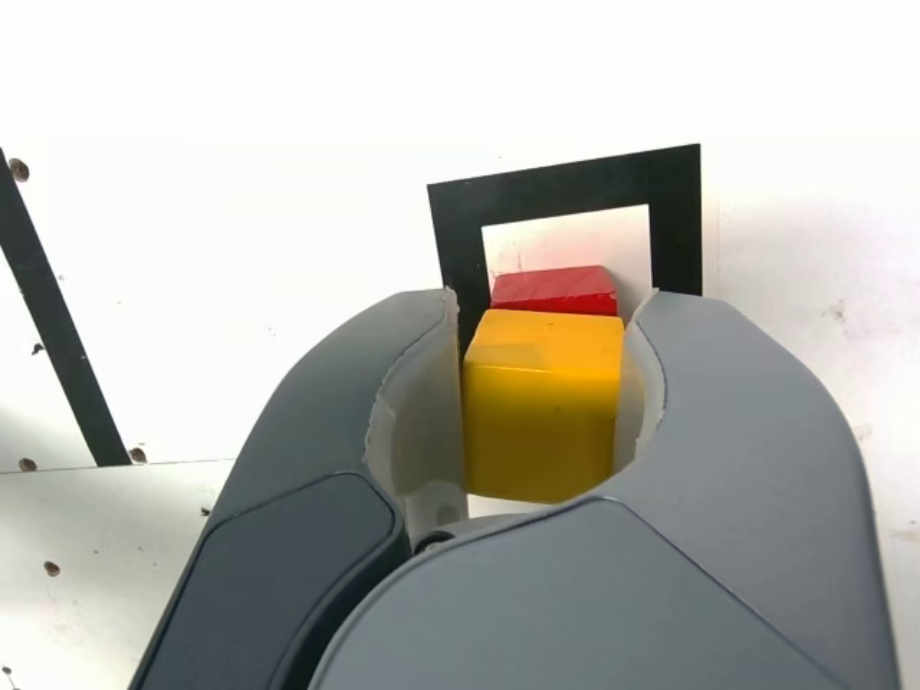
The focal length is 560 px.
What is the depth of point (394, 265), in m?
0.22
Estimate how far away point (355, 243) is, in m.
0.22
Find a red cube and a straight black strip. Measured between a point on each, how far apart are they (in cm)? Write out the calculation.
Red cube: at (564, 291), depth ≈ 18.6 cm
Straight black strip: at (20, 243), depth ≈ 24.0 cm
Offset in the image plane ≈ 22.5 cm
Depth offset = 24.0 - 18.6 = 5.4 cm
Total distance = sqrt(offset in the image plane^2 + depth offset^2) = sqrt(22.5^2 + 5.4^2) = 23.1 cm
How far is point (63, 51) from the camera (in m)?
0.21
